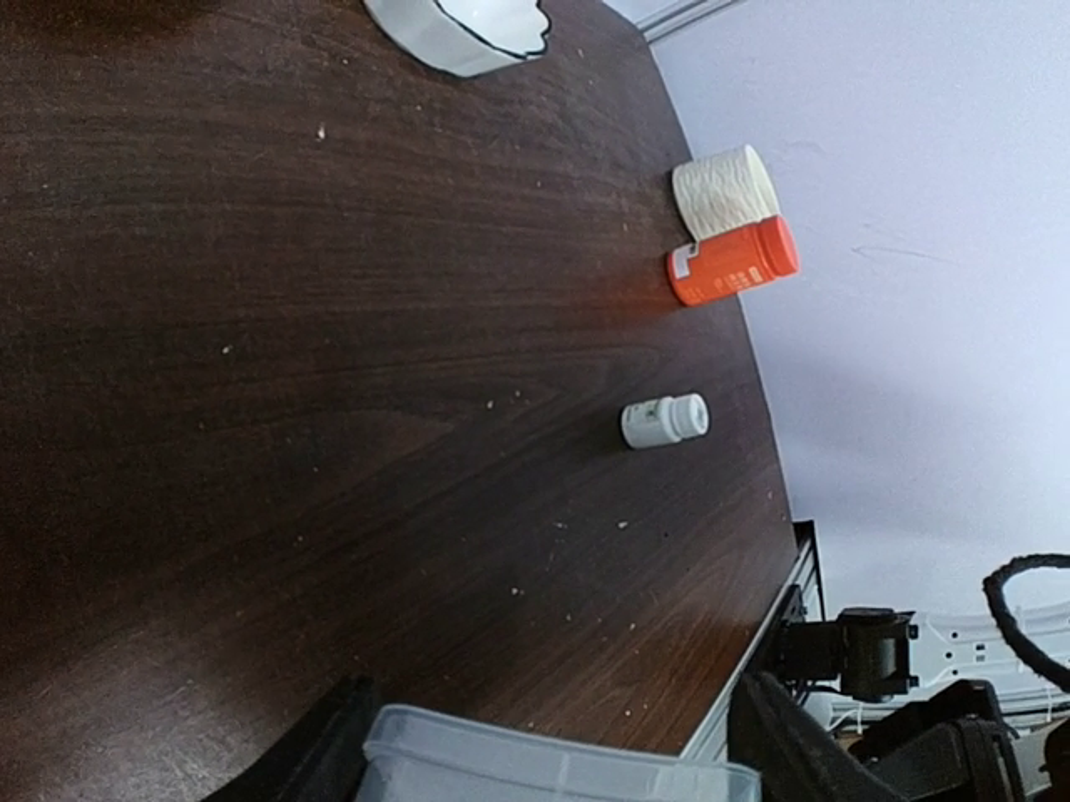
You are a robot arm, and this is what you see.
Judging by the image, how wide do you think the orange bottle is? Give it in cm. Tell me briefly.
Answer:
Probably around 4.9 cm.
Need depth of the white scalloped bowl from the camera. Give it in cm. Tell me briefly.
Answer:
The white scalloped bowl sits about 24.7 cm away.
